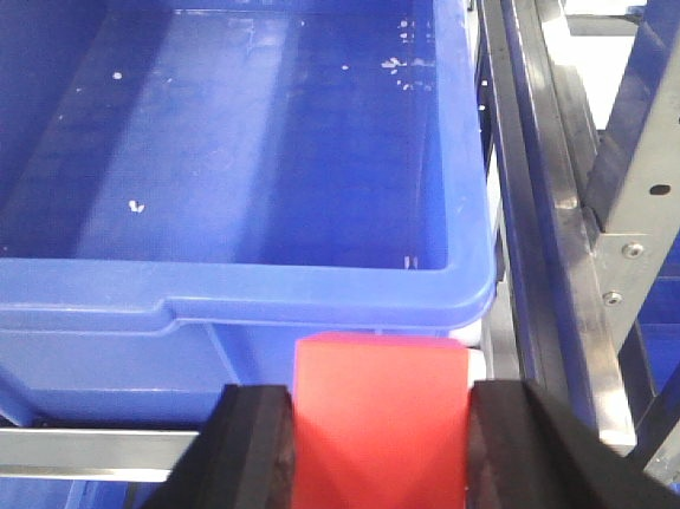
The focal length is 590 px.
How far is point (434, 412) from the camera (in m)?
0.10
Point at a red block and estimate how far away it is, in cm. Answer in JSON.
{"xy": [380, 400], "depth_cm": 10.6}
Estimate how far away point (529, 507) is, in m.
0.08
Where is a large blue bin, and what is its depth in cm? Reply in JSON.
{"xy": [238, 177], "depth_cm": 47.3}
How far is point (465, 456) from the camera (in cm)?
10.6
